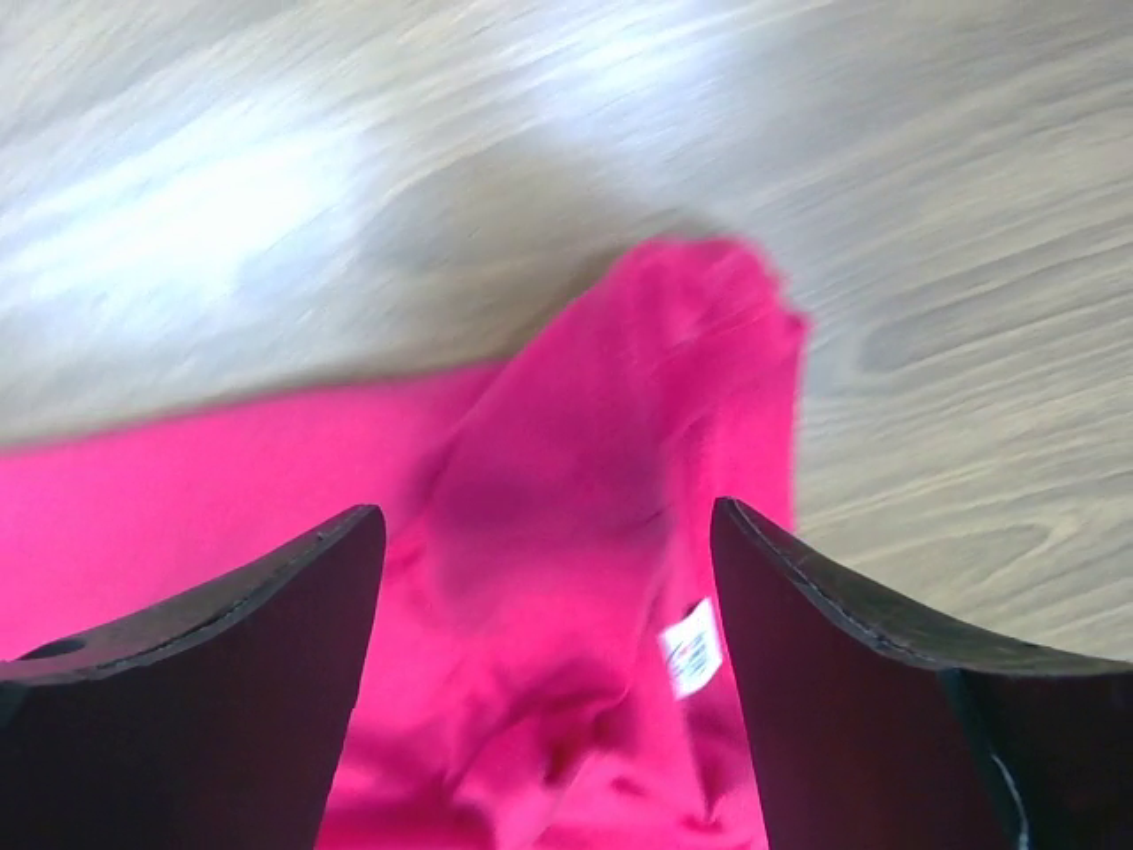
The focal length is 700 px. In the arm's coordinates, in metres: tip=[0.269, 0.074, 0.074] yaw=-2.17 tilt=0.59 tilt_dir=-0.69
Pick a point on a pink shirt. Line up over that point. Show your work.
Pink shirt: pixel (586, 512)
Going straight down, the gripper lands at: (542, 465)
Error right in the image ≈ 0.012 m
Error up in the image ≈ -0.014 m
Image right, in the arm's axes = (cos(yaw), sin(yaw)) = (cos(-2.17), sin(-2.17)) = (-0.564, -0.826)
Image up, in the arm's axes = (-sin(yaw), cos(yaw)) = (0.826, -0.564)
Move = error right * image right + error up * image up = 0.012 * (-0.564, -0.826) + (-0.014) * (0.826, -0.564) = (-0.018, -0.002) m
Goal = tip + move = (0.269, 0.074) + (-0.018, -0.002) = (0.251, 0.072) m
Distance to move = sqrt((-0.018)^2 + (-0.002)^2) = 0.018 m
Lined up to begin with (within 0.02 m)? 0.018 < 0.02, so yes
